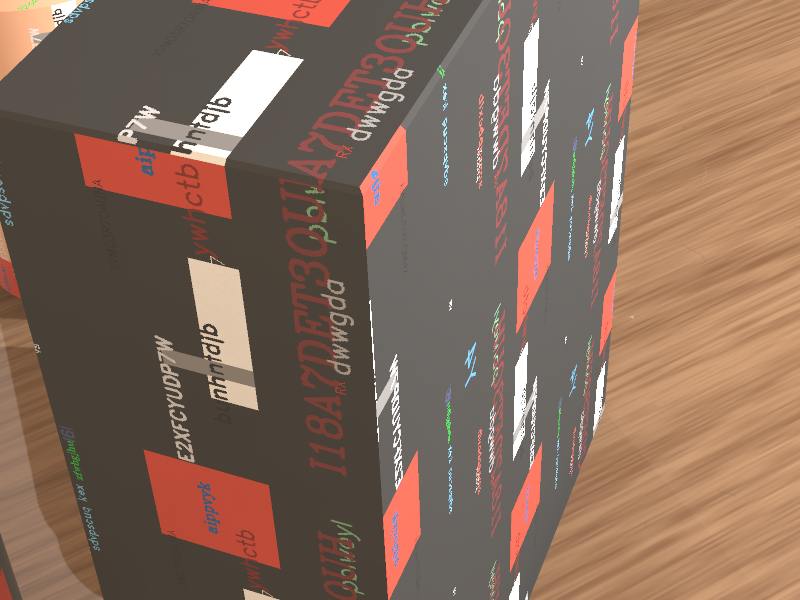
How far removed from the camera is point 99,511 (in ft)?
0.911

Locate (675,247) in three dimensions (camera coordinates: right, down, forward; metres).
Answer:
(0.095, -0.018, 0.509)

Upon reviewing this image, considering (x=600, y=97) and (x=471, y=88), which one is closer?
(x=471, y=88)

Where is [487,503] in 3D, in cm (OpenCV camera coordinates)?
(1.9, 4.4, 32.2)

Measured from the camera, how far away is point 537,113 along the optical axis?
11.21 inches

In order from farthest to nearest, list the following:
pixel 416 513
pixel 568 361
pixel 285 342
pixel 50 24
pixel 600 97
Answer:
pixel 50 24
pixel 568 361
pixel 600 97
pixel 416 513
pixel 285 342

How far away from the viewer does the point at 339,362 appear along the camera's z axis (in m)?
0.225

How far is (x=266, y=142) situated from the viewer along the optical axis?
209 millimetres

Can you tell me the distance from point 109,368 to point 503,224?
7.9 cm

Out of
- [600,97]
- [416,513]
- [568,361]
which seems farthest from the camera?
[568,361]

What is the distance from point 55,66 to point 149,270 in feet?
0.112

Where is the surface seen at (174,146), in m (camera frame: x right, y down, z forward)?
(-0.032, -0.022, 0.209)

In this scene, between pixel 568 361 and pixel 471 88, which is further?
pixel 568 361

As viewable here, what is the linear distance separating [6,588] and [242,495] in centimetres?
8.6

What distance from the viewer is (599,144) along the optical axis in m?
0.350

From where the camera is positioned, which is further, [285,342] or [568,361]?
[568,361]

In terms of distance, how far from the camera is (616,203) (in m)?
0.391

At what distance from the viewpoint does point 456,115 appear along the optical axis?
23.4 cm

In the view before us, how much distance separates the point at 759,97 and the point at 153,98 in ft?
1.309

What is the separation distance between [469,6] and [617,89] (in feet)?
0.420

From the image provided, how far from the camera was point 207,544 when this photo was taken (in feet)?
0.890

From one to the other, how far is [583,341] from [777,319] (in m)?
0.116

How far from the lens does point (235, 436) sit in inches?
9.71
